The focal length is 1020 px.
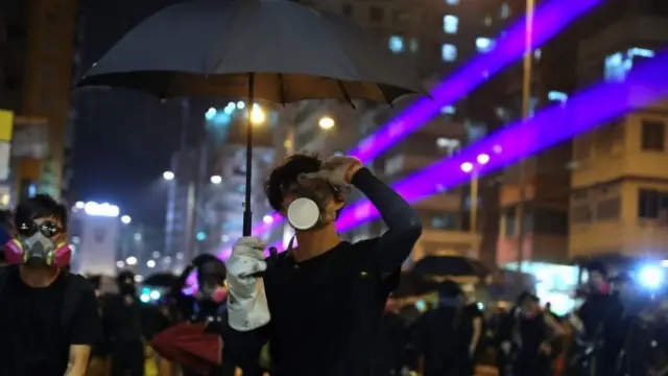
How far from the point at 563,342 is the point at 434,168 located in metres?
45.9

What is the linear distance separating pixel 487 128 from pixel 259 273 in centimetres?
5720

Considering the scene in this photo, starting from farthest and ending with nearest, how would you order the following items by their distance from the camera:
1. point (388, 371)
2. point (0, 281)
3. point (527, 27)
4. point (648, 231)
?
point (648, 231) > point (527, 27) > point (388, 371) > point (0, 281)

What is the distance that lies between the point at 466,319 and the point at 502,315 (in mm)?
6505

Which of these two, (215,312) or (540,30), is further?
(540,30)

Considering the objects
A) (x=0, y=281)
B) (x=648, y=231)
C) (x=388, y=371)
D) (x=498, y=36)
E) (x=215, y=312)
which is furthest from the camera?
(x=498, y=36)

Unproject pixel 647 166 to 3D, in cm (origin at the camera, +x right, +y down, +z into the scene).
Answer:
(1108, -76, 3594)

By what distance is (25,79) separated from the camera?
58812 millimetres

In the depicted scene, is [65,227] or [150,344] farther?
[150,344]

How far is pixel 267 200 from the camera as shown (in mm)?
4188

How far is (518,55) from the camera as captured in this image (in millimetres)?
55938

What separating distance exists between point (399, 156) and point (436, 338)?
5135 centimetres

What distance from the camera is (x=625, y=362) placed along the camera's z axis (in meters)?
11.5

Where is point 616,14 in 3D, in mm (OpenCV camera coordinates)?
(10862, -6686, 39125)

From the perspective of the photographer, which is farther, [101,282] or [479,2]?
[479,2]

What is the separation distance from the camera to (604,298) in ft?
39.3

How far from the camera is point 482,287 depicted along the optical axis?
1082 inches

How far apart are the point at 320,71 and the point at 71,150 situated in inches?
3060

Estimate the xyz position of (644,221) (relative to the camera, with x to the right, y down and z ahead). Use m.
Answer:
(11.01, 1.20, 36.06)

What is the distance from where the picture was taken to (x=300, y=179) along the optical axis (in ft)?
12.9

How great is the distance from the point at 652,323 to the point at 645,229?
1032 inches

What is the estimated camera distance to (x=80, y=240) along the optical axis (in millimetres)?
43312

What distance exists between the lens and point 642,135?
36.0 metres
